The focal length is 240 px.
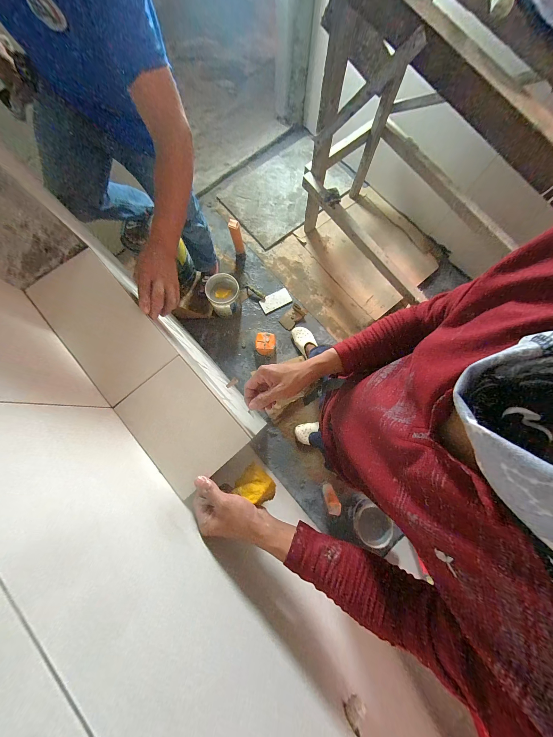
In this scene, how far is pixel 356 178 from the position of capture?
1618 mm

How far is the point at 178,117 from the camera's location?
1.610 feet

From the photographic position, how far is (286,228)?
1590 millimetres

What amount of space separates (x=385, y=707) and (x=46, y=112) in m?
1.603

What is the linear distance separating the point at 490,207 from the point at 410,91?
64.7 cm

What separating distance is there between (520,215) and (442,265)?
43.5 cm

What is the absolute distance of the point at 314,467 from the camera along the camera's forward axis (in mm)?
1304

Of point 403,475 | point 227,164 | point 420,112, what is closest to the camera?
point 403,475

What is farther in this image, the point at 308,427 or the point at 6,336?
the point at 308,427

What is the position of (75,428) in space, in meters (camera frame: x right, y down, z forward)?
(-0.260, 0.077, 0.311)

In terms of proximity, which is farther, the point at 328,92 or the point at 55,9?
the point at 328,92

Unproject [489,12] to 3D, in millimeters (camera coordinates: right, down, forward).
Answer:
(446, -745, 503)

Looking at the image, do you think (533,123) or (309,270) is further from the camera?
(309,270)

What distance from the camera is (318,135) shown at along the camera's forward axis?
107.6 cm

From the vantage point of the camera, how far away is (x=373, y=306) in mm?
1476

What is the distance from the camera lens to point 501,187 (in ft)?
3.447

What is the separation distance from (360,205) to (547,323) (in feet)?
6.084

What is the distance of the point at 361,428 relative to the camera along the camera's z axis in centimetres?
35.2

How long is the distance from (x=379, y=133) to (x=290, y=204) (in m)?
0.595

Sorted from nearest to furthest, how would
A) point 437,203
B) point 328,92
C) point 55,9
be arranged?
point 55,9, point 328,92, point 437,203

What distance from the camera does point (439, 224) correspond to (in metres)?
1.472

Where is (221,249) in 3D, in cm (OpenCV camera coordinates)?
(-36.7, -80.0, 161.1)

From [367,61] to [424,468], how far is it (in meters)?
1.393
